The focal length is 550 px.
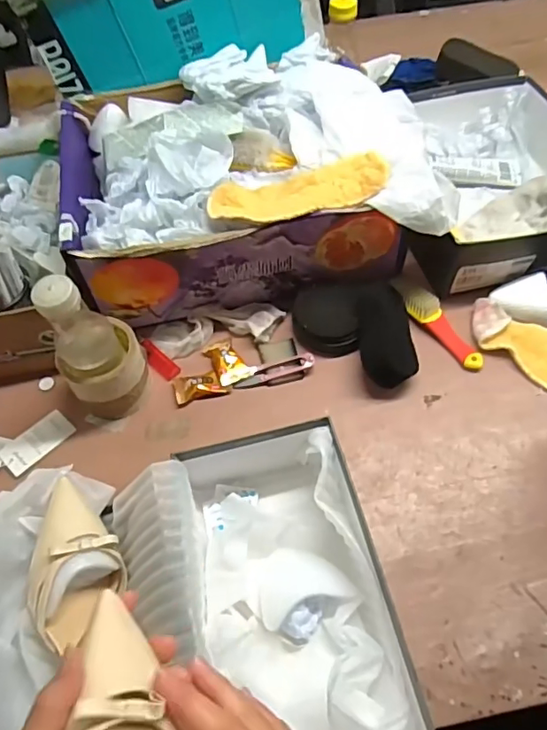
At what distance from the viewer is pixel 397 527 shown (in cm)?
55.7

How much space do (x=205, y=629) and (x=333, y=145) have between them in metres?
0.524

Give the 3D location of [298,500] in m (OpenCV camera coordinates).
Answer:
(0.026, 0.140, 0.569)

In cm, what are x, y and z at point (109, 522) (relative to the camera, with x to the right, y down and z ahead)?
(-16.0, 15.3, 53.6)

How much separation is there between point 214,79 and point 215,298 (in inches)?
10.84

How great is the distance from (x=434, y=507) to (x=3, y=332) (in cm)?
51.6

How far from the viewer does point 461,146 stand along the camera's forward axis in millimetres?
826

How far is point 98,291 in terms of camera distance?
0.632m

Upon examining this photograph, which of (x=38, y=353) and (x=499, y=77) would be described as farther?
(x=499, y=77)

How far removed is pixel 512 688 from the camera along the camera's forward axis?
0.474 metres

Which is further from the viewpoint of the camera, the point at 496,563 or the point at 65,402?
the point at 65,402

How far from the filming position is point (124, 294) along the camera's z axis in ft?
2.132

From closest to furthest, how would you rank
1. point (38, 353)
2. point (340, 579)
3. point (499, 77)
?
1. point (340, 579)
2. point (38, 353)
3. point (499, 77)

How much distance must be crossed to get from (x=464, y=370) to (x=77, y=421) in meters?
0.459

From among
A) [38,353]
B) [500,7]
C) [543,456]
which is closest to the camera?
[543,456]

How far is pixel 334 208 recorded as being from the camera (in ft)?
1.987

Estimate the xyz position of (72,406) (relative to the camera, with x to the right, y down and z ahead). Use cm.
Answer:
(-23.7, 4.8, 64.7)

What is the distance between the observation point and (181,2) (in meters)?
0.694

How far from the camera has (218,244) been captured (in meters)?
0.605

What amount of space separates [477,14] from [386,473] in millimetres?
993

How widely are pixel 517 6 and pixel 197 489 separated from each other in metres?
1.147

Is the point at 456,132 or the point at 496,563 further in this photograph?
the point at 456,132

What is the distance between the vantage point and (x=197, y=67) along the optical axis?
2.336 ft
